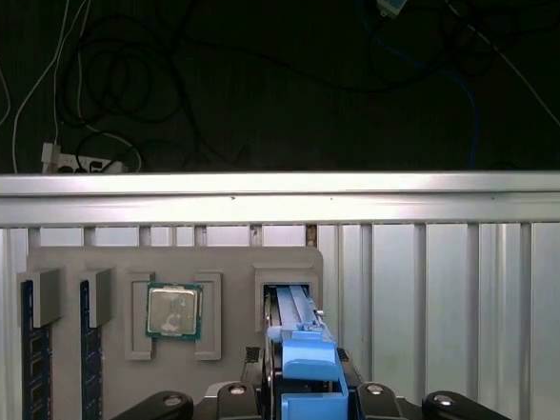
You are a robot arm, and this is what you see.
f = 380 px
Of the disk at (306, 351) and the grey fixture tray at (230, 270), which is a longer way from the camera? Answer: the grey fixture tray
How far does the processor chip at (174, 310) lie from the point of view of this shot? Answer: 24.9cm
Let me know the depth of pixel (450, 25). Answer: 112.3cm
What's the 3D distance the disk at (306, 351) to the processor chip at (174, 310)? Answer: 14.5cm
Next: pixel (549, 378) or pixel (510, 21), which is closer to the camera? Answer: pixel (549, 378)
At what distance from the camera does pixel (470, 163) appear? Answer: 113.5cm
